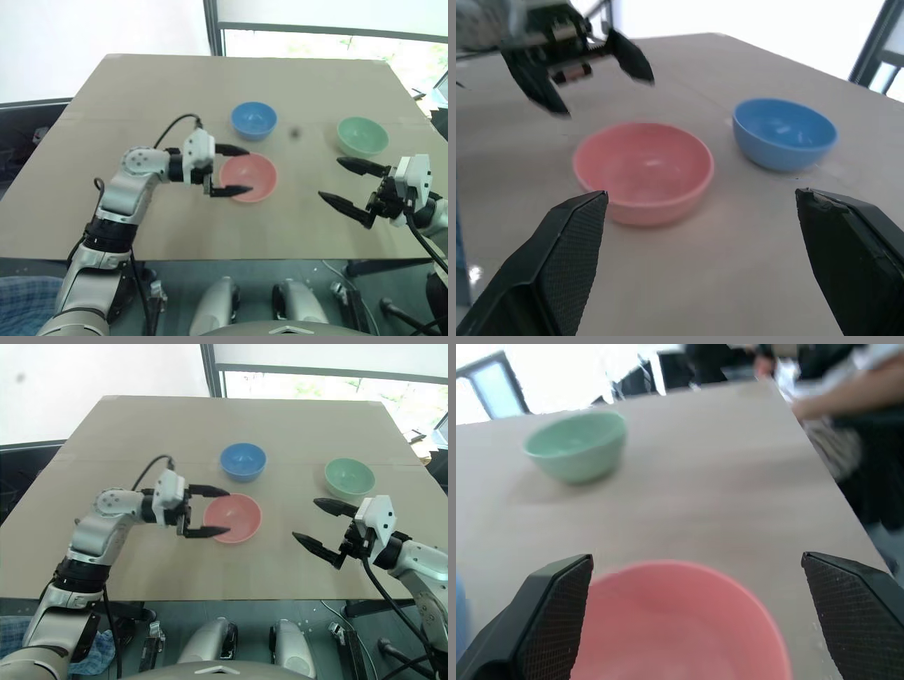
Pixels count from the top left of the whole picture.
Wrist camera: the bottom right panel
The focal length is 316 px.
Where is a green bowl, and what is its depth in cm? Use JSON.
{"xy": [574, 443], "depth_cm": 45.8}
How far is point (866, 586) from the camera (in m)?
0.072
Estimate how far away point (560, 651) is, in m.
0.074
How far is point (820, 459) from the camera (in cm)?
35.8
